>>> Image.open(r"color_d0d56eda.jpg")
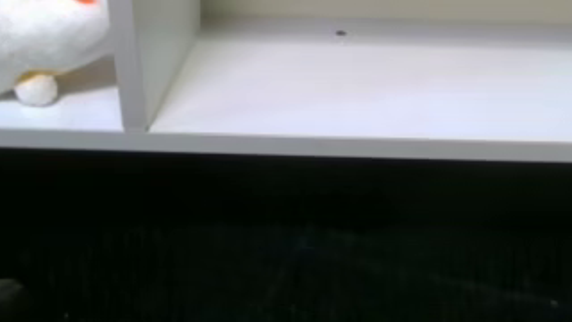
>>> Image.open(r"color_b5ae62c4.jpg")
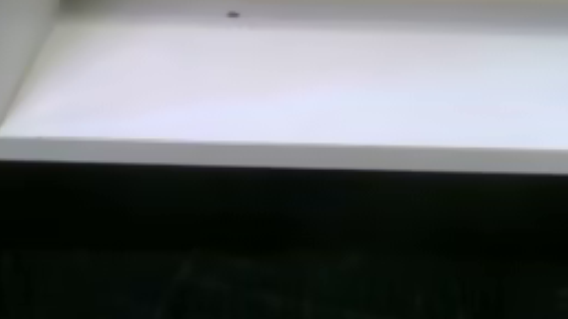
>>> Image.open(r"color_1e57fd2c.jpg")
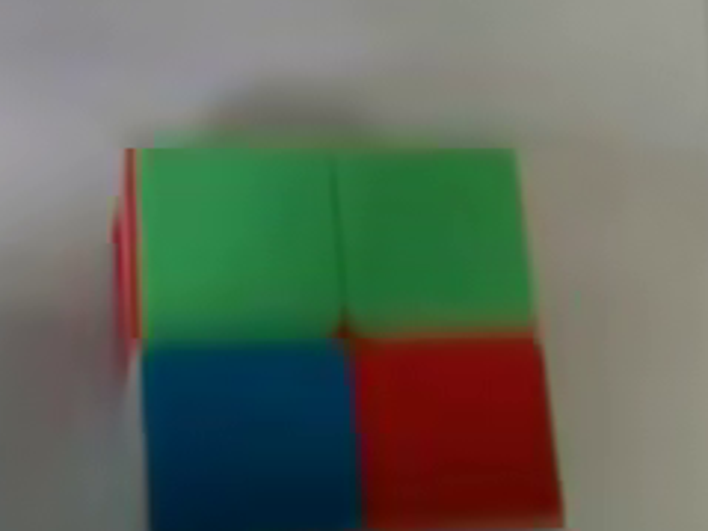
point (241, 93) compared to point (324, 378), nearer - point (324, 378)
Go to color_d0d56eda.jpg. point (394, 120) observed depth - 33.3 cm
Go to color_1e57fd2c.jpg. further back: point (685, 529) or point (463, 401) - point (685, 529)
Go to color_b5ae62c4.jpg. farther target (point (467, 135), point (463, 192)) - point (463, 192)
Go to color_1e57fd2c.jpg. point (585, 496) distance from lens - 18.6 cm
